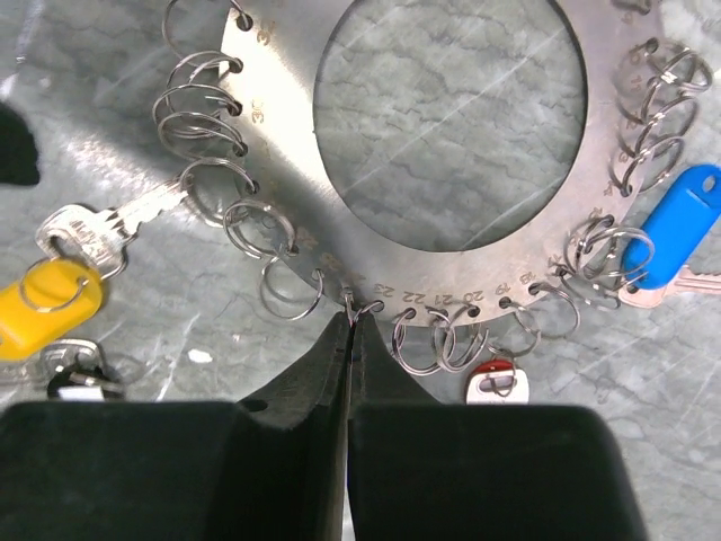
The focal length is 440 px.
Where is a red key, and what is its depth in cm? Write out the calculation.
Location: (492, 380)
Endpoints: (467, 381), (527, 380)
Size in the image = √((527 − 467)² + (381 − 380)²) = 60 px
Actual size ≈ 2.5 cm
Depth = focal length × actual size ÷ size in the image = 440 × 2.5 ÷ 60 = 18.3 cm
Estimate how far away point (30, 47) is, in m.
0.124
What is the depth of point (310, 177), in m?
0.141
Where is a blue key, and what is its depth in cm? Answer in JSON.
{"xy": [673, 220], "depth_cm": 15.5}
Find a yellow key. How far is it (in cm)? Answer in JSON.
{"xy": [45, 302], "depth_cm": 14.0}
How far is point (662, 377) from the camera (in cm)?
18.2
